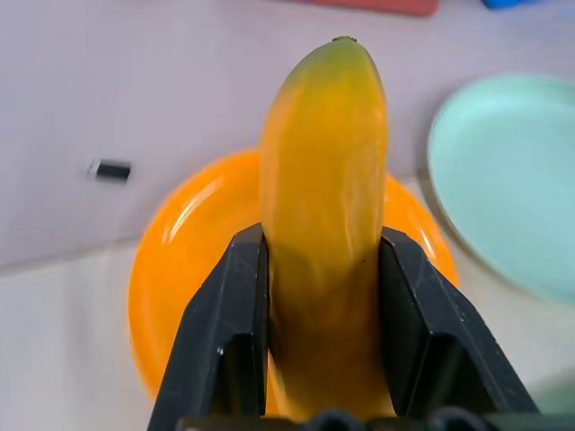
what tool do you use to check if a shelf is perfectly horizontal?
a spirit level
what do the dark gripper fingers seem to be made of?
probably black plastic
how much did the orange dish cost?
can't tell from the photo
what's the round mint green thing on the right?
it looks like a plate or shallow dish.
From the camera, how far is the long yellow banana at pixel (x=328, y=180) (cm)?
Roughly 7 centimetres
